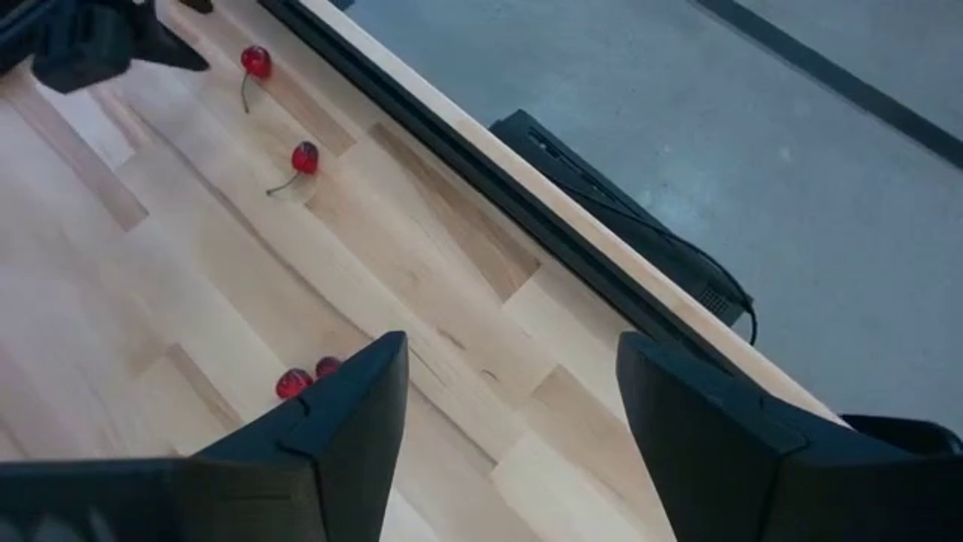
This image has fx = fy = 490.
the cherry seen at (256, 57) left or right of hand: Left
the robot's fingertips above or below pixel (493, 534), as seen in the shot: Above
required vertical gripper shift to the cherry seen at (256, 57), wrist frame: 7.6 centimetres up
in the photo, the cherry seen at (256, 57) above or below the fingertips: Above
